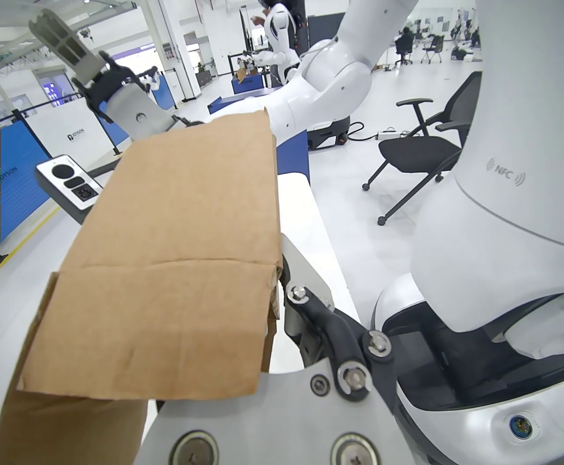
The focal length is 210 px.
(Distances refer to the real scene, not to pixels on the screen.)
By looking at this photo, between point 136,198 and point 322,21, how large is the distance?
5.675 metres

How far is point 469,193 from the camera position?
8.86 inches

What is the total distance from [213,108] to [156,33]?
6.212 metres

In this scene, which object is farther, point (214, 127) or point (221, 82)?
point (221, 82)

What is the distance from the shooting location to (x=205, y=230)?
76 millimetres

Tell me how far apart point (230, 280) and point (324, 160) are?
2413 millimetres

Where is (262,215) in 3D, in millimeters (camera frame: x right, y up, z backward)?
(-4, 9, -80)

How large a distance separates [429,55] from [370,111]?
421.8 cm

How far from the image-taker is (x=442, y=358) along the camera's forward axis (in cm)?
62.6

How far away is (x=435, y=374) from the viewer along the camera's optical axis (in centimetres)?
60.4

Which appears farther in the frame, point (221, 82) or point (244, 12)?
point (221, 82)

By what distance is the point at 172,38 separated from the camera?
5113 mm

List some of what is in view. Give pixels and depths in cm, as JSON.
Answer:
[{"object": "carton", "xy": [176, 246], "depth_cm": 7.3}, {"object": "office chair", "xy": [423, 150], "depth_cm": 123.4}]

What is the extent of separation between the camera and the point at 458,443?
437 mm

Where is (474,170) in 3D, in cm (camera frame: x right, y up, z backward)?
(21.9, 7.4, -21.7)

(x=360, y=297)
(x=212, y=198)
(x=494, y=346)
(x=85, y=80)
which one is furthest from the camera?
(x=360, y=297)

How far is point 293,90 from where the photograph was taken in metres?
0.327

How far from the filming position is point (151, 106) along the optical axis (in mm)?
180
